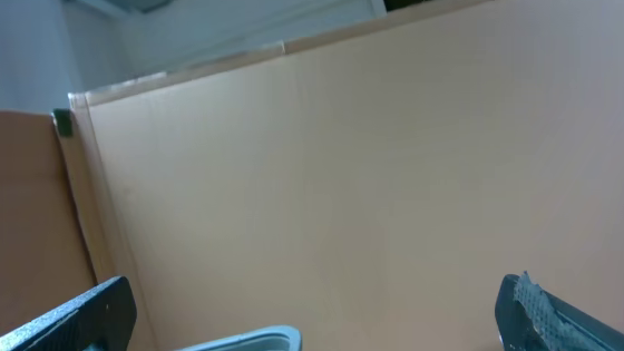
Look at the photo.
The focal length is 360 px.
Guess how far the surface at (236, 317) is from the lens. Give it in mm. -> 853
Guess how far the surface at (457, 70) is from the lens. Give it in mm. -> 757
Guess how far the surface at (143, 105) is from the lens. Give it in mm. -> 844
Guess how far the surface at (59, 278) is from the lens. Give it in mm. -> 683
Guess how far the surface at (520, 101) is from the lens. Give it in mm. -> 744
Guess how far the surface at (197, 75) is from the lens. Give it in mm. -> 826
